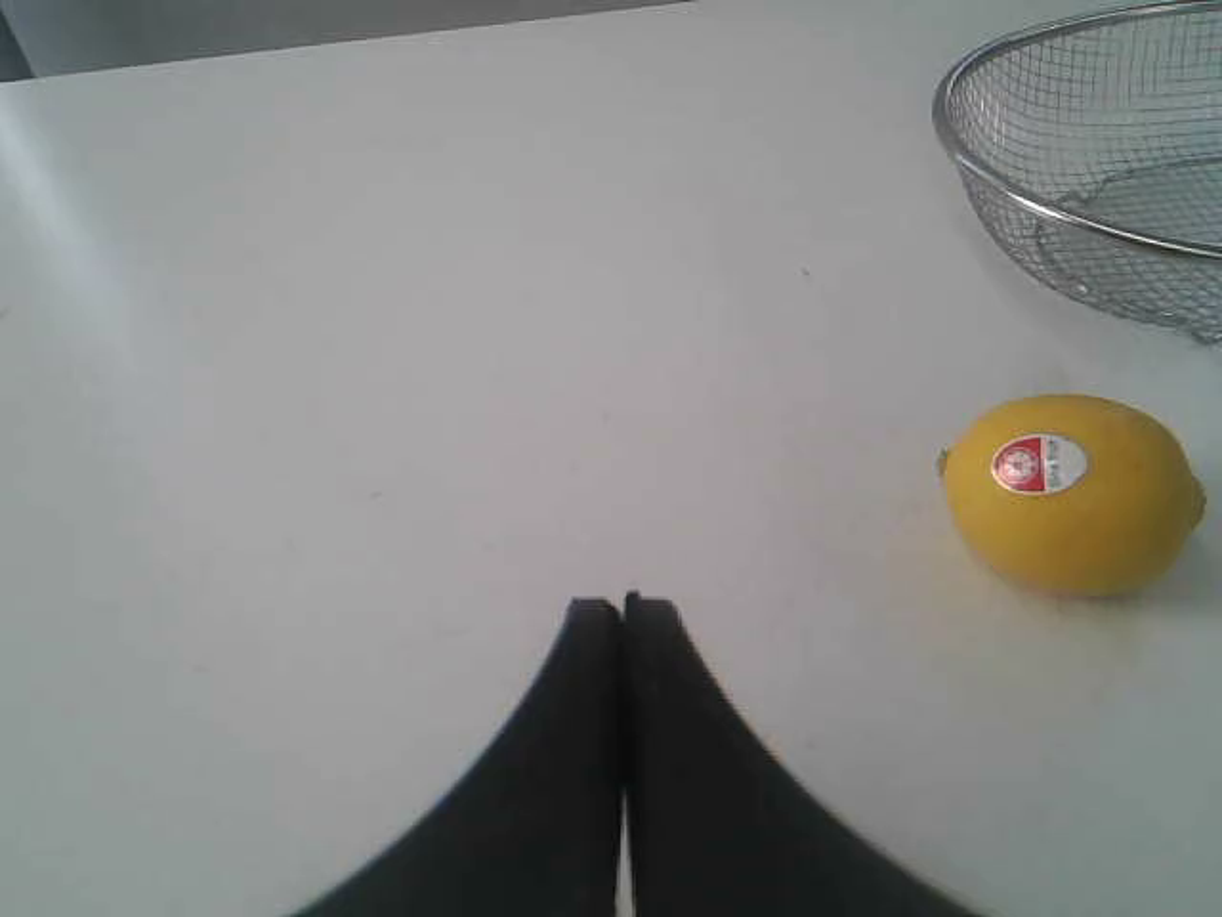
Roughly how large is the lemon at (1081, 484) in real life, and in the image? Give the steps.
Actual size ≈ 5.6 cm
Endpoints: (997, 569), (1150, 416)
Size in pixels = √((1150 - 997)² + (569 - 416)²) = 216 px
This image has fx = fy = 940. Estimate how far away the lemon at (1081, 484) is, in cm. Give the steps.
Distance = focal length · actual size / size in pixels = 940 · 5.6 / 216 = 24.4 cm
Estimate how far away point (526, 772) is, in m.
0.078
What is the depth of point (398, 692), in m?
0.263
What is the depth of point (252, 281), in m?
0.436
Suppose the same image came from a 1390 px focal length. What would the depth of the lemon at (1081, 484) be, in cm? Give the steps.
Distance = focal length · actual size / size in pixels = 1390 · 5.6 / 216 = 36.0 cm
